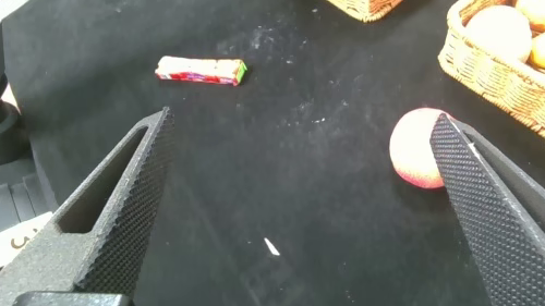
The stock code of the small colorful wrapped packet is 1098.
Prompt: How far is the point at (233, 191) from me, looking through this camera? Use a full sentence.
Response: Looking through the camera, the point at (233, 191) is about 15.9 in away.

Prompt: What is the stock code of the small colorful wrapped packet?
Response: 1098

Prompt: The point at (310, 208) or the peach at pixel (416, 150): which one is nearer the camera? Use a full sentence.
Response: When the point at (310, 208) and the peach at pixel (416, 150) are compared by distance to the camera, the closer is the peach at pixel (416, 150).

Prompt: Camera-wise, the point at (445, 286) or the point at (257, 277), which is closer? Use a full sentence.
Response: Between the point at (445, 286) and the point at (257, 277), the one that comes first in depth is the point at (445, 286).

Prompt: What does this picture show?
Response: A gripper's two textured fingers reach over a dark tabletop with a pinkish round fruit, a small colorful wrapped packet, and woven baskets, one holding more round fruit.

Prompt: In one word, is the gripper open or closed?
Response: Open

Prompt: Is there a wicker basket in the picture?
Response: Yes, there is.

